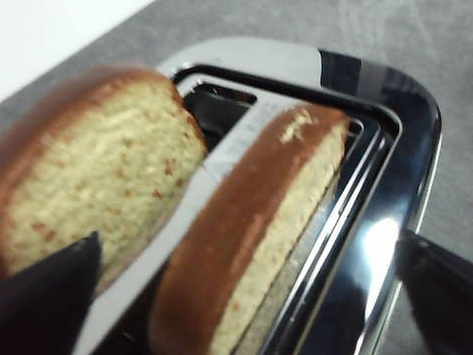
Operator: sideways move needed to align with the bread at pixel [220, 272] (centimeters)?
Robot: 0.7 cm left
